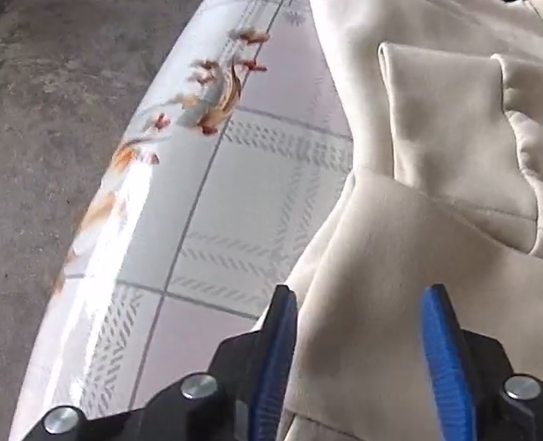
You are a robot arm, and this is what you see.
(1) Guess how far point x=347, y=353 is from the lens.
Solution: approx. 14.5 centimeters
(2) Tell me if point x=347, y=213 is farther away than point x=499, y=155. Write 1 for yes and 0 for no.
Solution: 0
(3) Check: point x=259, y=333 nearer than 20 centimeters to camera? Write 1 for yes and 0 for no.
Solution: 1
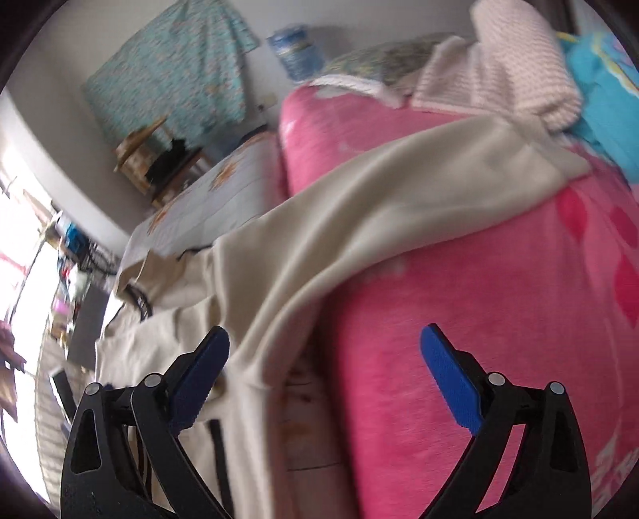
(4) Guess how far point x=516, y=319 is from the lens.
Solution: approx. 11.3 centimeters
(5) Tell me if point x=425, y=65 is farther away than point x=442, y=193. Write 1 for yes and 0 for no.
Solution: 1
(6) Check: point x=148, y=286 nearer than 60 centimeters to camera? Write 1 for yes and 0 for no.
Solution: 1
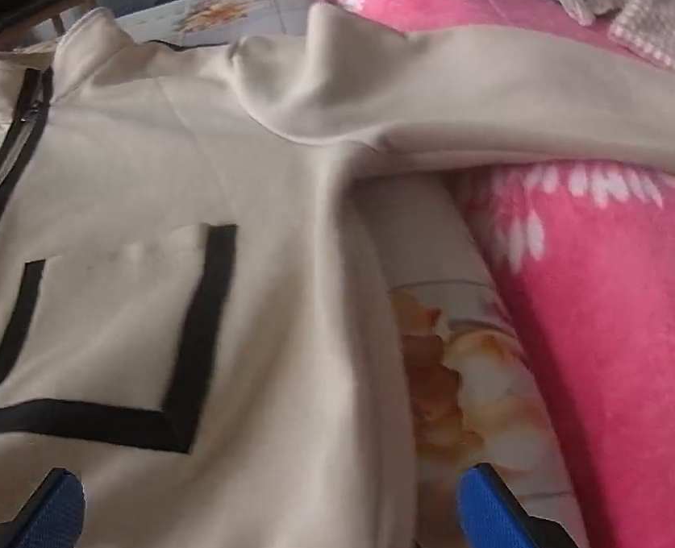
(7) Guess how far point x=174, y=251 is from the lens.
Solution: approx. 21.3 centimeters
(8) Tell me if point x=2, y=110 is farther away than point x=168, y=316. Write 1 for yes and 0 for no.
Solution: 1
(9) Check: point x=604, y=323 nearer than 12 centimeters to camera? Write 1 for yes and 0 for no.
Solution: 0
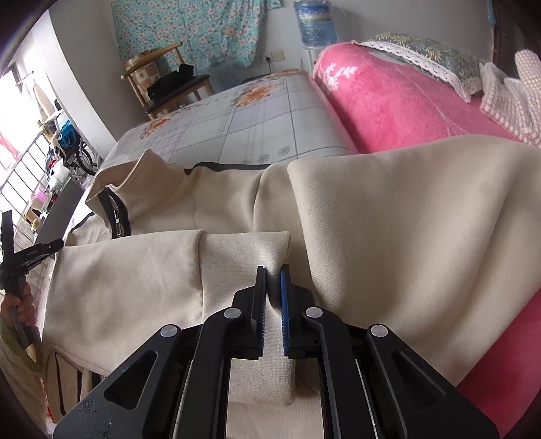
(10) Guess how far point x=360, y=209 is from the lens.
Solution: approx. 11.1 centimeters
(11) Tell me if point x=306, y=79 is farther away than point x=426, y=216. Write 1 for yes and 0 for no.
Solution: 1
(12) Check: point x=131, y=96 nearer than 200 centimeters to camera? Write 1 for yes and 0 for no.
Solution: 1
